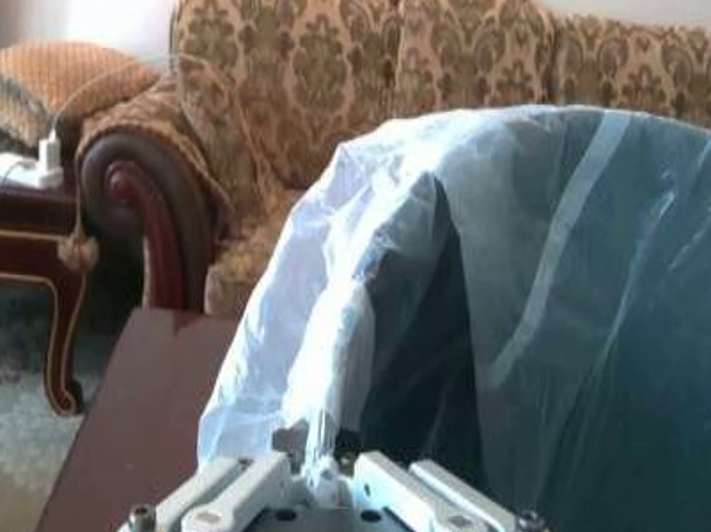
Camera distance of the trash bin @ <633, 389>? About 274 mm.
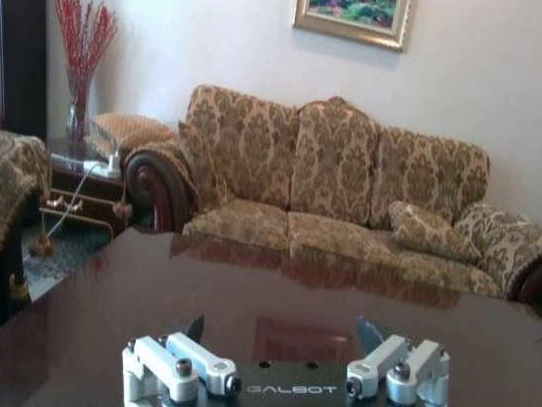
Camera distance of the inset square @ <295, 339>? About 749 mm.
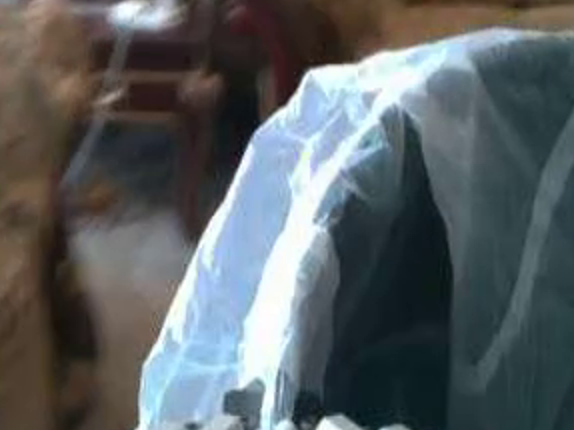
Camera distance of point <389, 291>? About 216 mm.
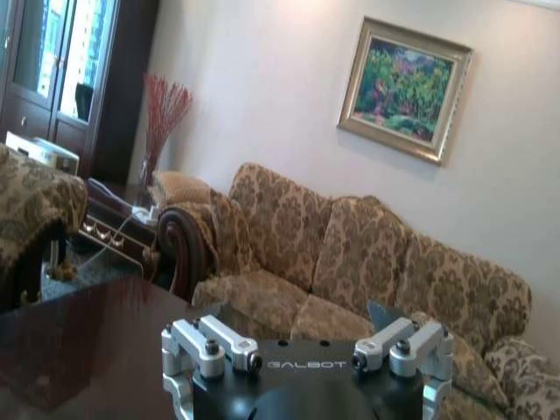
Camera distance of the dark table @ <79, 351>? About 683 mm.
